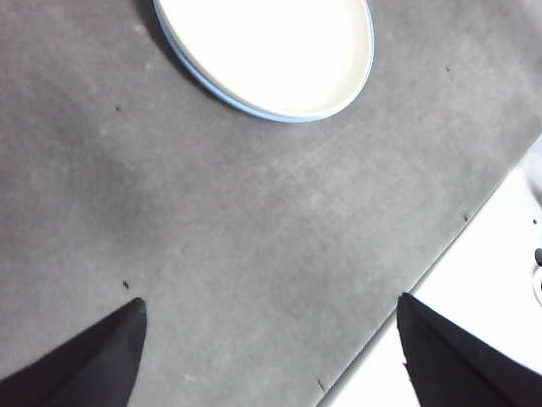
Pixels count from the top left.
1. gap between jaw tips and the white plate at pixel (261, 30)?
about 12.6 inches
